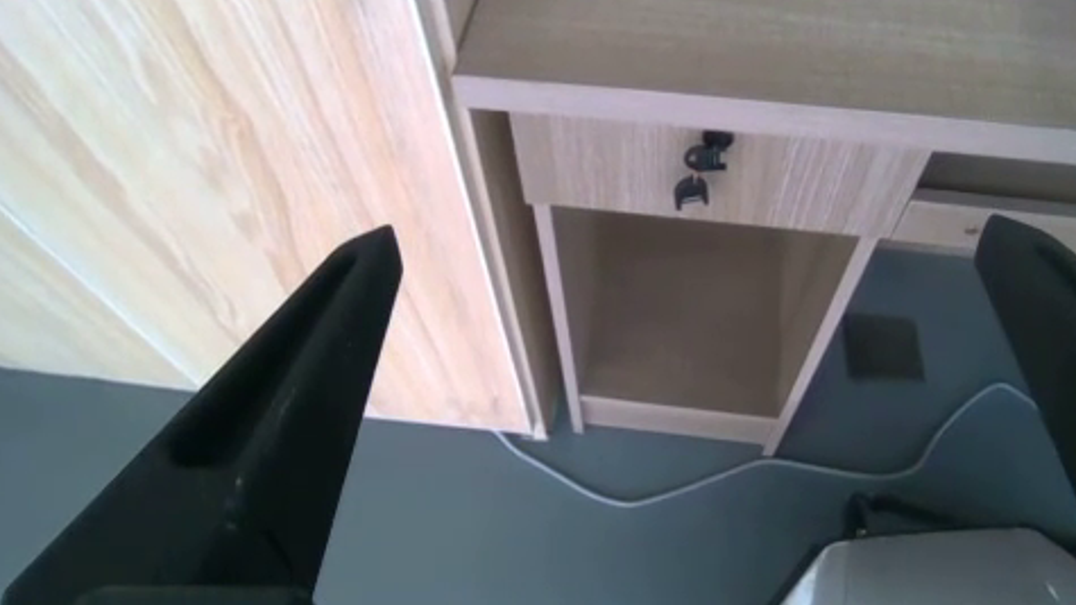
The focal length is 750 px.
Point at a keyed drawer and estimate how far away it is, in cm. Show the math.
Pixel: (800, 184)
Edges: (520, 159), (908, 193)
Apparent size = sqrt((908 - 520)^2 + (193 - 159)^2) = 389 px
Physical size ≈ 28.5 cm
Distance from the camera = focal length * physical size / apparent size = 750 * 28.5 / 389 = 54.9 cm
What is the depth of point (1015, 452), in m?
1.065
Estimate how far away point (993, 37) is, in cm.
50.0
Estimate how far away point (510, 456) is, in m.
1.072
